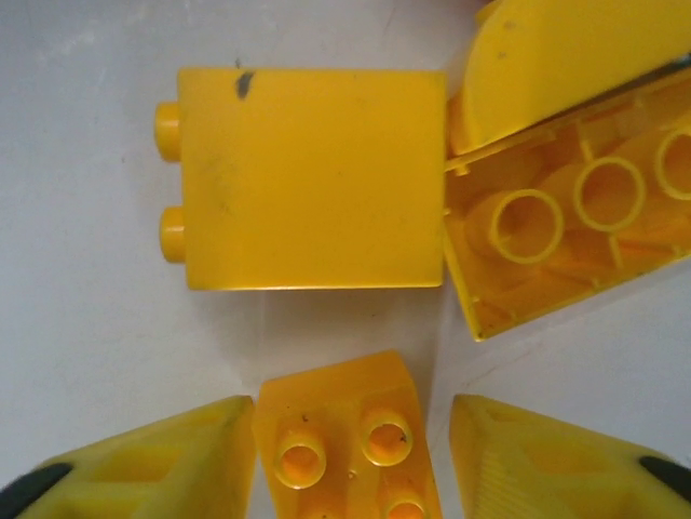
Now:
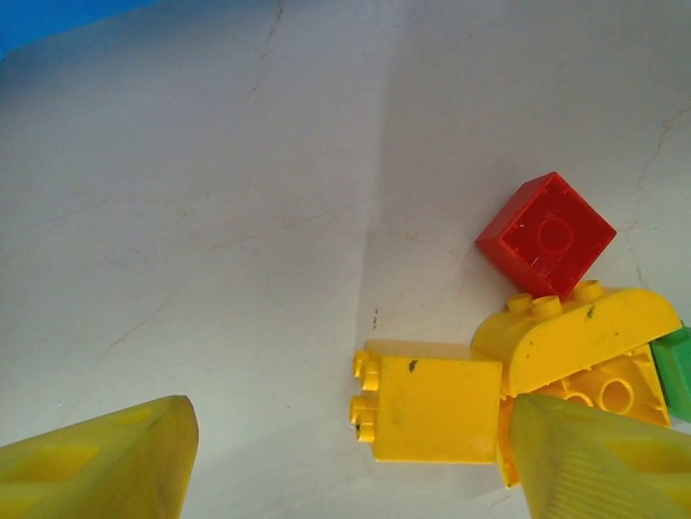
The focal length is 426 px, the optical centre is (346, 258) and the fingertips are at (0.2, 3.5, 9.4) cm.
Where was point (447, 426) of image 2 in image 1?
[333, 213]
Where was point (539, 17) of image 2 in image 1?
out of view
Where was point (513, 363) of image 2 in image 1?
[470, 75]
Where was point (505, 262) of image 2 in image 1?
out of view
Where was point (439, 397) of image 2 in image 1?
[311, 151]
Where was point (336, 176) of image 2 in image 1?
out of view
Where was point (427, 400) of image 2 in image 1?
[283, 159]
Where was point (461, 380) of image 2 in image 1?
[356, 111]
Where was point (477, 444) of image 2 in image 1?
[402, 248]
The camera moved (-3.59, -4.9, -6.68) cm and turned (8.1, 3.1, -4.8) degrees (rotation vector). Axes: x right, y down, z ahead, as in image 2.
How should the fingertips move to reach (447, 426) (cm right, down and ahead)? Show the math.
Same point in image 1: (333, 213)
Lens distortion: small
Corrected for the turn = (333, 213) rotated by (-8.1, -3.1, 4.8) degrees = (311, 271)
Shift in y = 271 - 426 = -155 px
Pixels from centre = 271 - 258 = 13 px
Depth = (focal length * move down - pixels from centre * move ahead) / shift = (426 * (-4.9) - 13 * (-6.68)) / (-155) = (-2087.4 - (-86.84)) / (-155) = -2000.56 / (-155) = 12.9 cm
Right of the camera = (x - centre x) * depth / focal length = (447 - 346) * 12.9 / 426 = 3.1 cm
Down from the camera = (y - centre y) * depth / focal length = (426 - 258) * 12.9 / 426 = 5.1 cm
Offset = (right, down, depth) - fingertips = (3.1, 5.1, 12.9) - (0.2, 3.5, 9.4) = (2.9, 1.6, 3.5) cm
Between the fingers? no
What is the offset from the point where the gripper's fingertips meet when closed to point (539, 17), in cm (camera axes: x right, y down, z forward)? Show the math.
Same point in image 1: out of view, so can't triangulate
Estimated depth ≈ 16.9 cm
Right of the camera ≈ 7.8 cm
Down from the camera ≈ -9.7 cm
Offset = (right, down, depth) - fingertips = (7.8, -9.7, 16.9) - (0.2, 3.5, 9.4) = (7.6, -13.2, 7.5) cm
Between the fingers? no
